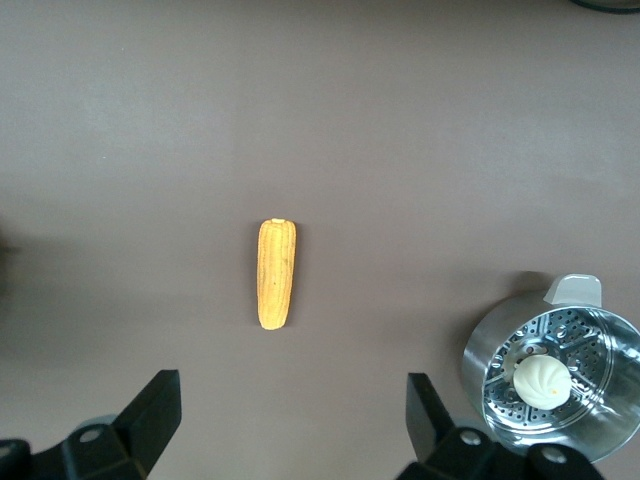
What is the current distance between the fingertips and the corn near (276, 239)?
Approximately 36.2 centimeters.

